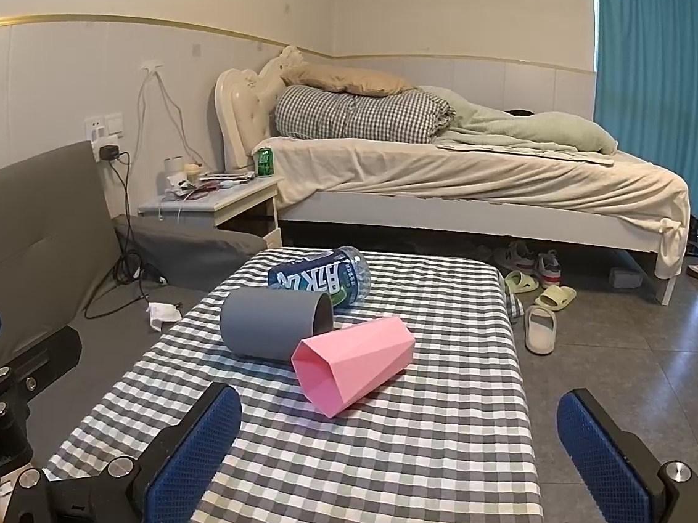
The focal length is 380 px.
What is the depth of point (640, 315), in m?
1.417
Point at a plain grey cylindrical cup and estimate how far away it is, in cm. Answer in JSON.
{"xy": [262, 324], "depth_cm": 33.4}
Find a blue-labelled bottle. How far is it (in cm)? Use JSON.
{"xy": [341, 273], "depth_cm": 43.3}
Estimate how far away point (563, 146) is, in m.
1.798
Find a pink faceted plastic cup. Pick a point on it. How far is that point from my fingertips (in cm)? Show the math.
Where the fingertips would meet: at (404, 382), depth: about 12.9 cm
Pink faceted plastic cup: at (341, 365), depth: about 28.0 cm
Ahead = object depth - fingertip depth = 28.0 - 12.9 = 15.1 cm
Right of the fingertips: about -4.6 cm
Down from the fingertips: about 3.0 cm
Total distance = sqrt(ahead^2 + right^2 + down^2) = sqrt(15.1^2 + (-4.6)^2 + 3.0^2) = 16.1 cm
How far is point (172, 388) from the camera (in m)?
0.307
